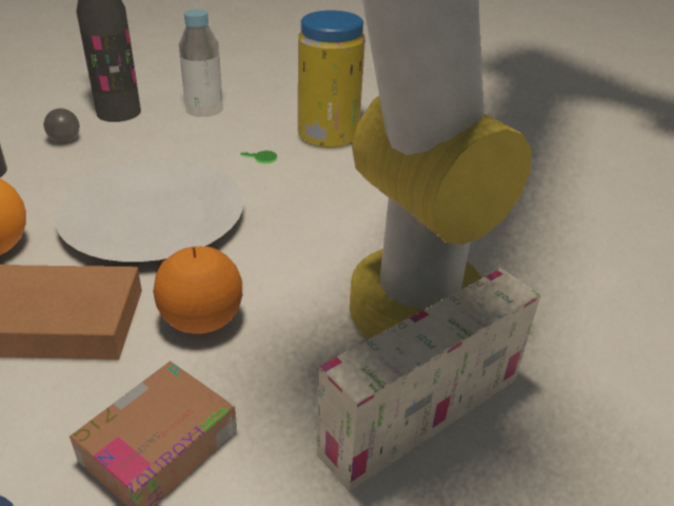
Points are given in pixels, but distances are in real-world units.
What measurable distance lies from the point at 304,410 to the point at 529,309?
0.18m

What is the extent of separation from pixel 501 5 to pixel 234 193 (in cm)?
85.3

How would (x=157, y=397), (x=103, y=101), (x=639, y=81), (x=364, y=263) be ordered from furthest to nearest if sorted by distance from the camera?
1. (x=639, y=81)
2. (x=103, y=101)
3. (x=364, y=263)
4. (x=157, y=397)

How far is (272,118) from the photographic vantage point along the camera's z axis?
883 mm

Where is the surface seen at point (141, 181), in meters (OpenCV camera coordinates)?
(-0.219, -0.080, 0.728)

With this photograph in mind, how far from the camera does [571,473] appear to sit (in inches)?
18.17

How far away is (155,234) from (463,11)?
1.290 feet

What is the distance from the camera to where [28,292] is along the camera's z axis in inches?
21.32

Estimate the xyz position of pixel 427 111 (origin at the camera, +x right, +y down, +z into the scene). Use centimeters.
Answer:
(5.7, -9.0, 42.3)

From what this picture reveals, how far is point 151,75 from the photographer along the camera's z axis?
98.8 cm

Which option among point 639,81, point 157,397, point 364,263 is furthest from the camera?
point 639,81

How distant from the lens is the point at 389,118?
44.7 centimetres

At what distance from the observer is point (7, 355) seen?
0.52 metres

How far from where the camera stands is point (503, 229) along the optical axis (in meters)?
0.69

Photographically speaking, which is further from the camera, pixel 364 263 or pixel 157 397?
pixel 364 263

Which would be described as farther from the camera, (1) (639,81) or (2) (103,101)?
(1) (639,81)

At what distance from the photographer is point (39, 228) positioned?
2.179ft

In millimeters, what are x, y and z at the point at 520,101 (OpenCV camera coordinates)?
(260, -214, 949)

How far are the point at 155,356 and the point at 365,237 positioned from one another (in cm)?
24.9

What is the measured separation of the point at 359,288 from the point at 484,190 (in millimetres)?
144

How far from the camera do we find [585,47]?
1.13 m

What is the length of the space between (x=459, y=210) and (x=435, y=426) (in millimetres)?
154
